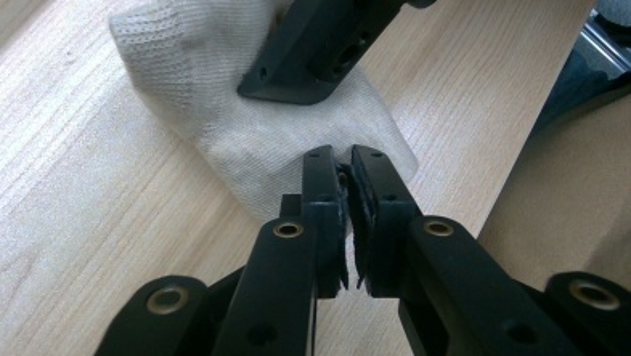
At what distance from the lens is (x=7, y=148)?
0.339ft

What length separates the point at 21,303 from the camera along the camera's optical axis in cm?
10.0

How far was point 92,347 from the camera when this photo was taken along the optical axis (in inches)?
4.05

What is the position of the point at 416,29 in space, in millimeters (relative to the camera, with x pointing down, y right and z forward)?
(-60, 41, 140)

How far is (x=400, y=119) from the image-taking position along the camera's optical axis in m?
0.134

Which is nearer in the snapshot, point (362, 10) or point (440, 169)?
point (362, 10)

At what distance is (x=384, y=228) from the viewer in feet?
0.226

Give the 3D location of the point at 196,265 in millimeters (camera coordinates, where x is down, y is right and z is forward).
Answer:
(28, -38, 112)

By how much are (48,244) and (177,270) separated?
0.038 m

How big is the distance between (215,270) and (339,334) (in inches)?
1.89

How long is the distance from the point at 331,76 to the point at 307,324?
0.071m

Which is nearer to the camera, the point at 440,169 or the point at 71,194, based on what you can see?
the point at 71,194

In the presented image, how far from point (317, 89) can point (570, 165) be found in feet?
0.457

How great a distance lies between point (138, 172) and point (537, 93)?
162 mm

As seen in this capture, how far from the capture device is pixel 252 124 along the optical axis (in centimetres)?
9.5

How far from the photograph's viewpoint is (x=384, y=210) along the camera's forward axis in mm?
67

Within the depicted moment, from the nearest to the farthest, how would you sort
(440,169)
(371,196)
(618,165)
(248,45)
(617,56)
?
(371,196)
(248,45)
(440,169)
(618,165)
(617,56)

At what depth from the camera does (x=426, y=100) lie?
0.452 ft

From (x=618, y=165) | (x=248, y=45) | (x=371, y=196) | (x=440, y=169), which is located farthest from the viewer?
(x=618, y=165)

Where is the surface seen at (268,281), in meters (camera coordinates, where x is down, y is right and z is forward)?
(0.016, -0.007, 0.053)

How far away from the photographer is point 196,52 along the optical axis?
8.1cm

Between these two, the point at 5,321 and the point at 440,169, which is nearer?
the point at 5,321

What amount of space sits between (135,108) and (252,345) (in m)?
0.096
